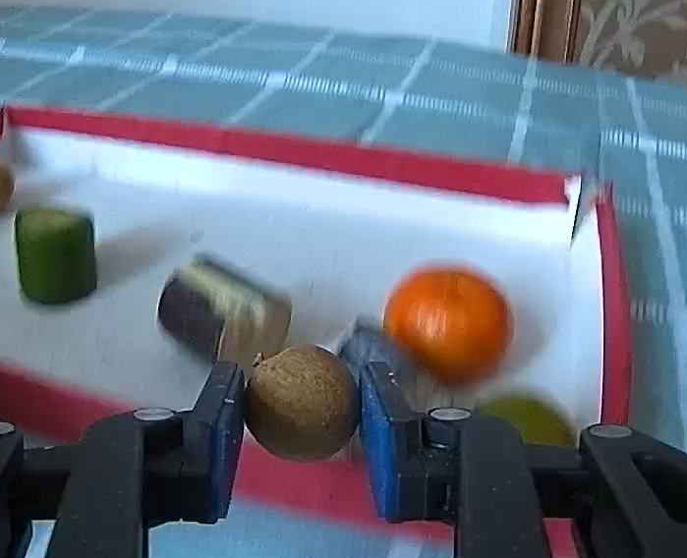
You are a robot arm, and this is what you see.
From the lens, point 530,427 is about 19.6 centimetres away.
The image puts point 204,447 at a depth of 9.6 centimetres.
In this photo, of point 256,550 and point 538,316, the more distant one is point 538,316.
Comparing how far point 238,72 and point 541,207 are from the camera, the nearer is point 541,207.
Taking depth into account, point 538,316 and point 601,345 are 4.3 centimetres apart.
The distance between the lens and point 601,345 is 24.8 centimetres.
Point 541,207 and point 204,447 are 26.6 centimetres apart.
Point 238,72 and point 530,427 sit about 42.0 centimetres from each other.
